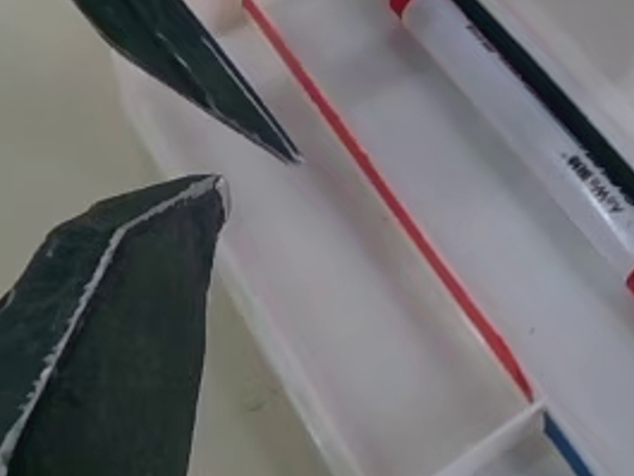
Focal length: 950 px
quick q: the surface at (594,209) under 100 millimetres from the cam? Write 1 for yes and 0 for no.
0
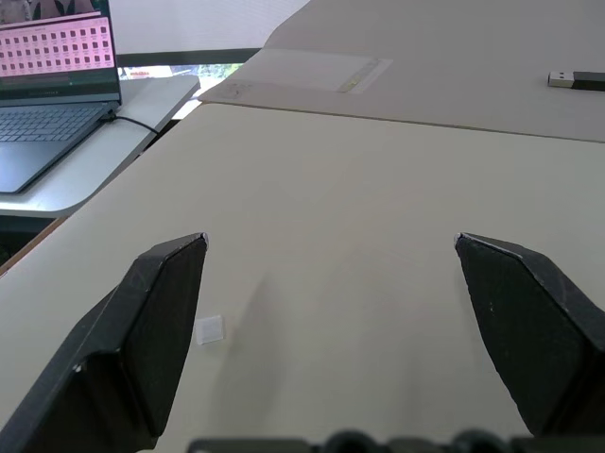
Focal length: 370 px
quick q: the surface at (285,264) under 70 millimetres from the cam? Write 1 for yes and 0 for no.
0
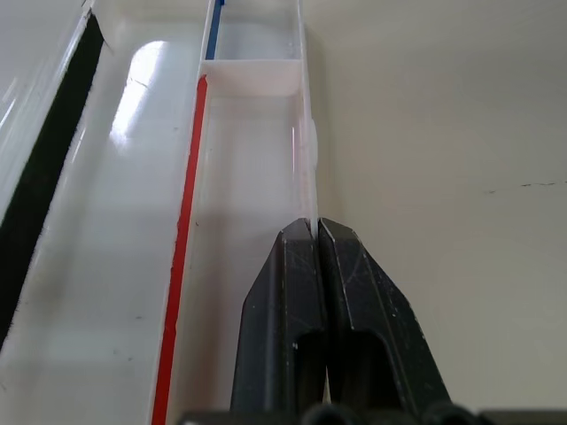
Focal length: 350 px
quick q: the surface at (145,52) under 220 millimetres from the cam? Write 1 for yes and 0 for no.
1
